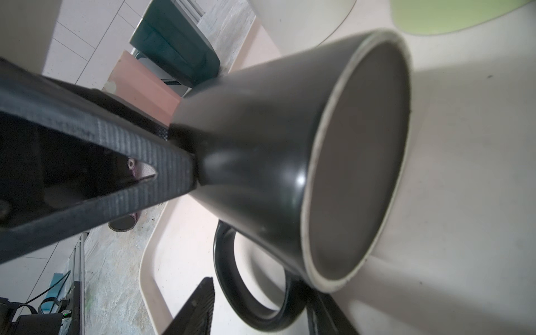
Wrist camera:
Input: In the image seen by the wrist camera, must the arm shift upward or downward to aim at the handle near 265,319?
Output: Move the hand down.
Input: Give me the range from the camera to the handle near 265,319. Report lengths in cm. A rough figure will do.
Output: Depth: 10 centimeters.
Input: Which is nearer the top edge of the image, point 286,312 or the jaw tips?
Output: The jaw tips are closer to the top edge than point 286,312.
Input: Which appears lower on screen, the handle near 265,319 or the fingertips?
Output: The handle near 265,319 is lower in the photo.
